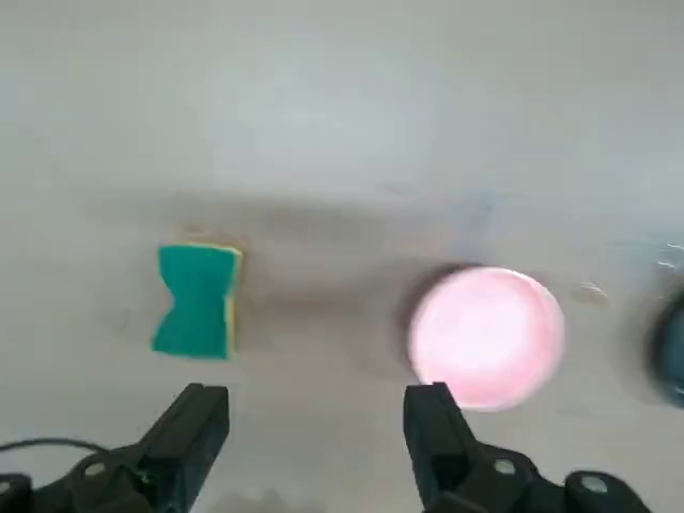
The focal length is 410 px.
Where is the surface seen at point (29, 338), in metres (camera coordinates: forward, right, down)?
(0.394, -0.304, 0.074)

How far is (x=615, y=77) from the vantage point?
1.259ft

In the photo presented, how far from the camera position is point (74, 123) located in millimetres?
357

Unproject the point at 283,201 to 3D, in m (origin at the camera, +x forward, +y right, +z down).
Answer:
(0.385, -0.057, -0.055)

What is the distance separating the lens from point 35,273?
38.2 centimetres

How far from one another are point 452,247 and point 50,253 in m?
0.379

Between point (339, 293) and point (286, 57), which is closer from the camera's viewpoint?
point (286, 57)

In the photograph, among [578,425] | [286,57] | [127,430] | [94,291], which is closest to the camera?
[286,57]

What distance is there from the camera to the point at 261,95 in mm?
364

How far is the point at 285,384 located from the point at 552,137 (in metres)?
0.357

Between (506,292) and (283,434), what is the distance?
272 millimetres

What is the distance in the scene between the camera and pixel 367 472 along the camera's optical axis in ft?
1.494

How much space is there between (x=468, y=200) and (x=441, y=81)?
11.2 centimetres

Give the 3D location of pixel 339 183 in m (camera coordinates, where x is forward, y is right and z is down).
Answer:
(0.386, -0.006, -0.072)

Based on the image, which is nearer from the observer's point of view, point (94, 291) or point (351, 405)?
point (94, 291)

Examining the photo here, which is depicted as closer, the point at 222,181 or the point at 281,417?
the point at 222,181

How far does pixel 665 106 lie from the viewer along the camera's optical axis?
1.290ft

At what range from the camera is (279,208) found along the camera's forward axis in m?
0.387

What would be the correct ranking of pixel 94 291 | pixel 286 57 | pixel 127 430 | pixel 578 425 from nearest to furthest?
pixel 286 57, pixel 94 291, pixel 127 430, pixel 578 425

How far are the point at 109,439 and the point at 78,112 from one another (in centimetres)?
32.1

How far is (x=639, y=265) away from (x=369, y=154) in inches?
12.05

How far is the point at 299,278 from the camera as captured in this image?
402mm

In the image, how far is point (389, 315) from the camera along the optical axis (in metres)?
0.418
